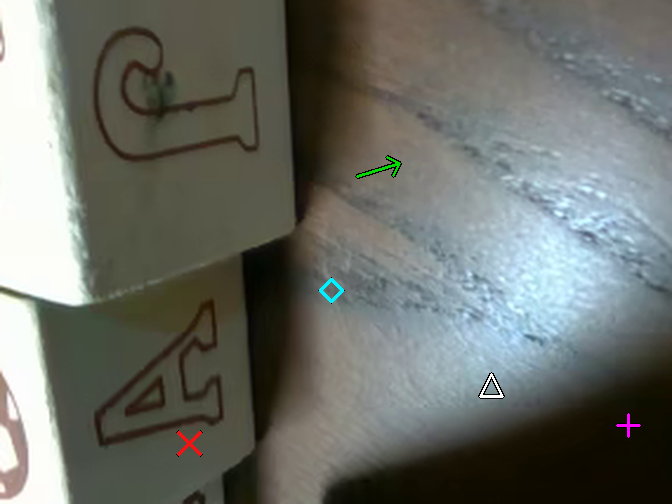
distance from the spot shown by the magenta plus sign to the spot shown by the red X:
1.8 in.
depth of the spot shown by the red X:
3.4 in.
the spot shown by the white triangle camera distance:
3.0 in.
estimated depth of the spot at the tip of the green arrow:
2.9 in.
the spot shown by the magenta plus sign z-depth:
2.7 in.
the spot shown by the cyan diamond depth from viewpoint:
3.3 in.
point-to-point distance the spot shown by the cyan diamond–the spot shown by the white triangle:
0.8 in.
